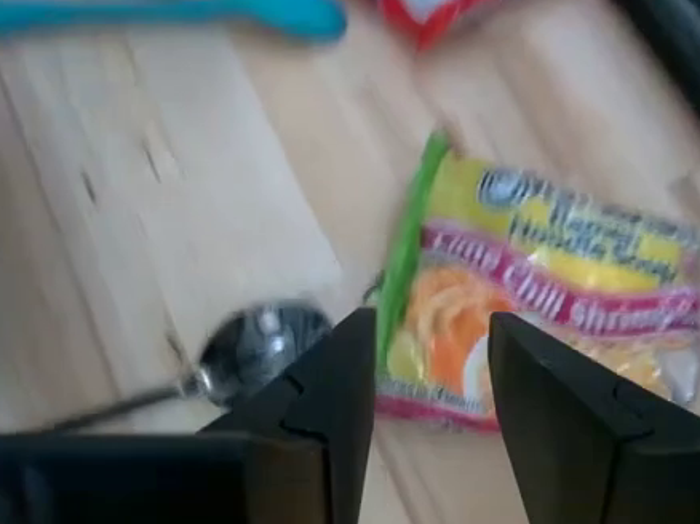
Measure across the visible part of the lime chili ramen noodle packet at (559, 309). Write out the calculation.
True size ~ 12.7 cm
Edge pixels: (388, 267), (695, 343)
Apparent size = sqrt((695 - 388)**2 + (343 - 267)**2) = 316 px
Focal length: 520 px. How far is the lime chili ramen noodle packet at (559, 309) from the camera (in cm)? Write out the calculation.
Distance from the camera = focal length * true size / apparent size = 520 * 12.7 / 316 = 20.9 cm
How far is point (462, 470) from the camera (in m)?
0.208
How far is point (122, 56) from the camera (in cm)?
24.1
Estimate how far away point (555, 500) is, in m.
0.072
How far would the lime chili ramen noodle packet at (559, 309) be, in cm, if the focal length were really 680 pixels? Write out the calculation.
Distance from the camera = focal length * true size / apparent size = 680 * 12.7 / 316 = 27.3 cm
